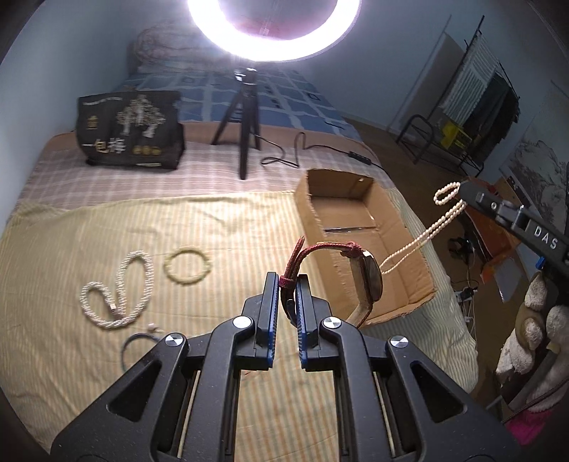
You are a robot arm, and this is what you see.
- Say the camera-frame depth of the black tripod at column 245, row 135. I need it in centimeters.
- That's 37.5 centimeters.
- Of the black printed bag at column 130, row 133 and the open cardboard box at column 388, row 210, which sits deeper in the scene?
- The open cardboard box is the farther one.
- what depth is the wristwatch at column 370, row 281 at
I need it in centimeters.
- Roughly 11.4 centimeters from the viewpoint.
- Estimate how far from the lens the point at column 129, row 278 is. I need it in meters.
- Roughly 0.230 meters.
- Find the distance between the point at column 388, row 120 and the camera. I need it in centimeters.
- Its depth is about 188.9 centimeters.
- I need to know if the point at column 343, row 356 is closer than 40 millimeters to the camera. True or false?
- false
